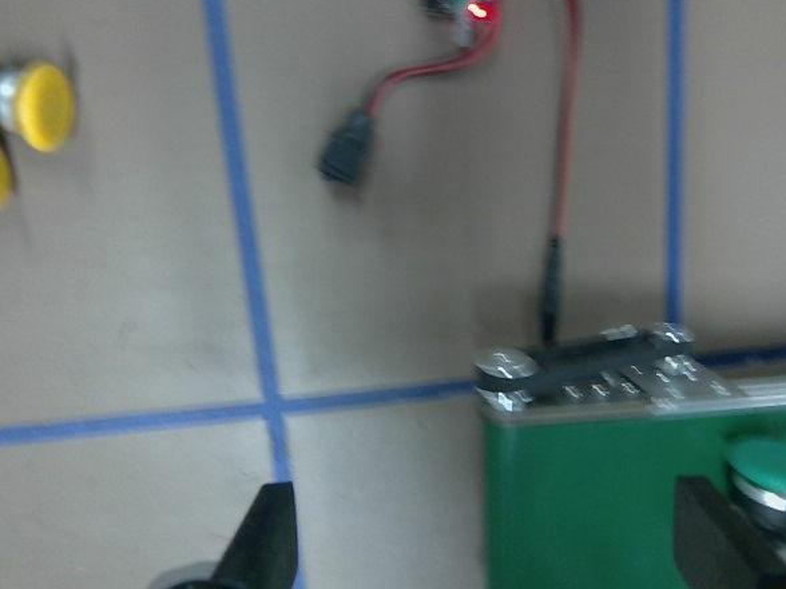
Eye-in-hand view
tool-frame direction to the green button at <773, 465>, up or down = down
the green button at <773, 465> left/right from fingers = 15.2 centimetres right
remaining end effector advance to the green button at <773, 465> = 13.5 centimetres
